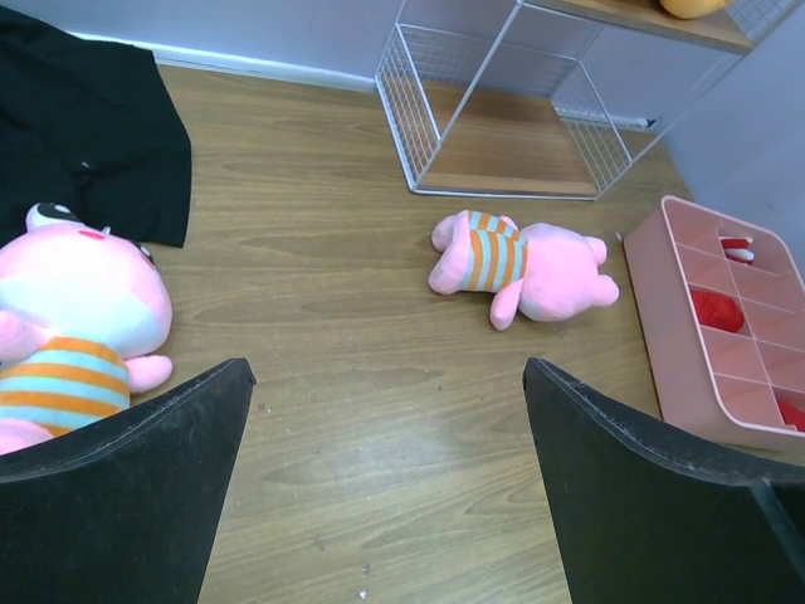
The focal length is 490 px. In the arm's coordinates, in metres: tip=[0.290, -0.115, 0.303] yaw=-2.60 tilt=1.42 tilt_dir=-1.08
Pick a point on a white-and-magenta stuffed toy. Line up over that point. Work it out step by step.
White-and-magenta stuffed toy: pixel (84, 301)
Where the gripper would land: (264, 509)
Offset right in the picture ~ -0.142 m
Offset up in the picture ~ 0.107 m
Picture right, in the arm's axes = (cos(yaw), sin(yaw)) = (cos(-2.60), sin(-2.60)) = (-0.857, -0.516)
Picture up, in the arm's axes = (-sin(yaw), cos(yaw)) = (0.516, -0.857)
Move = offset right * picture right + offset up * picture up = -0.142 * (-0.857, -0.516) + 0.107 * (0.516, -0.857) = (0.177, -0.018) m
New position = tip + move = (0.290, -0.115) + (0.177, -0.018) = (0.467, -0.133) m
Length of the move = sqrt(0.177**2 + (-0.018)**2) = 0.178 m
Lined up already (within 0.02 m)? 0.178 >= 0.02, so no
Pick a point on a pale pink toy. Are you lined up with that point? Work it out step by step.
Pale pink toy: pixel (541, 267)
Where the gripper would land: (264, 509)
Offset right in the picture ~ 0.236 m
Offset up in the picture ~ 0.236 m
Picture right, in the arm's axes = (cos(yaw), sin(yaw)) = (cos(-2.60), sin(-2.60)) = (-0.857, -0.516)
Picture up, in the arm's axes = (-sin(yaw), cos(yaw)) = (0.516, -0.857)
Move = offset right * picture right + offset up * picture up = 0.236 * (-0.857, -0.516) + 0.236 * (0.516, -0.857) = (-0.080, -0.324) m
New position = tip + move = (0.290, -0.115) + (-0.080, -0.324) = (0.210, -0.439) m
Length of the move = sqrt((-0.080)**2 + (-0.324)**2) = 0.334 m
Lined up (within 0.02 m)? 0.334 >= 0.02, so no
